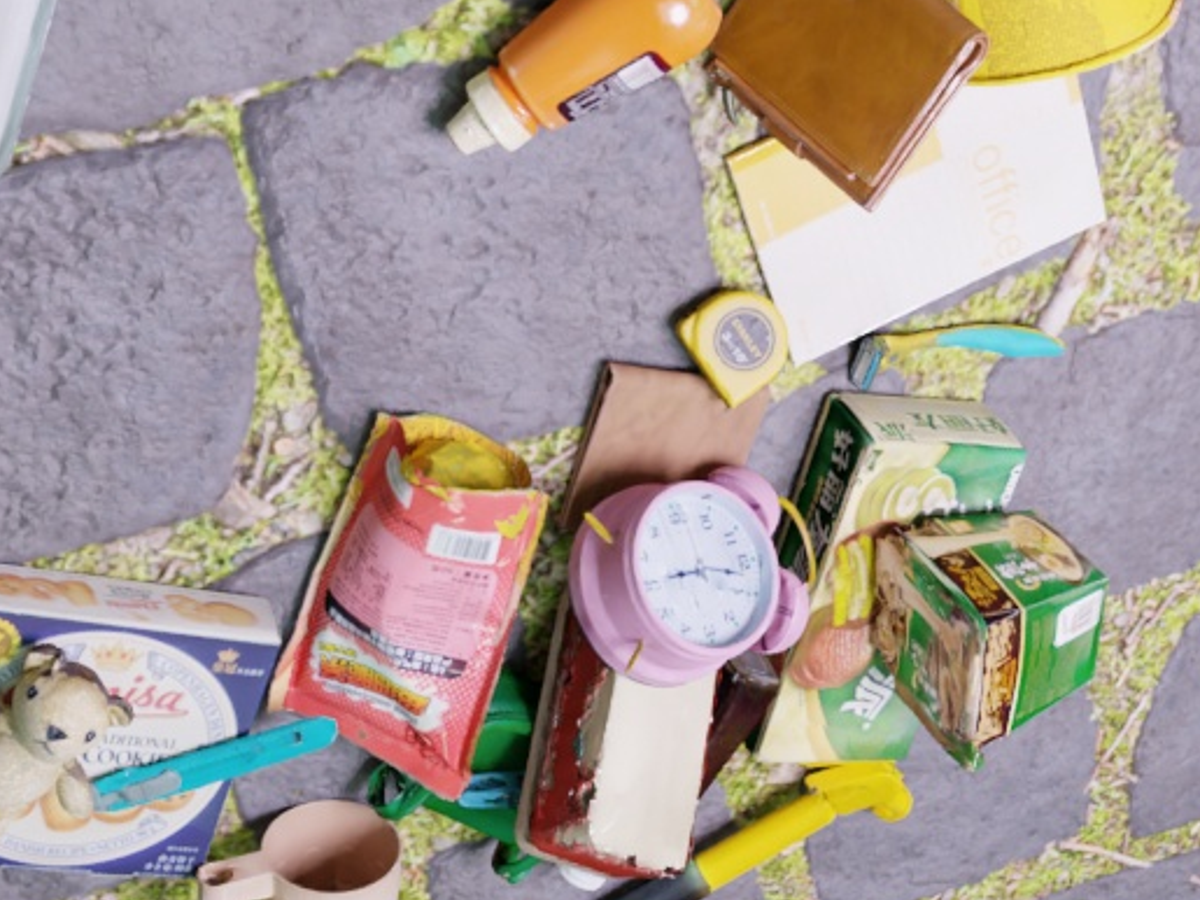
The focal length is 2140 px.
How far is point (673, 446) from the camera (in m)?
1.24
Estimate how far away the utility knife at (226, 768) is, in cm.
120.6
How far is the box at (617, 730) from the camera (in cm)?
124.7
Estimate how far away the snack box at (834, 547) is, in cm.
132.4
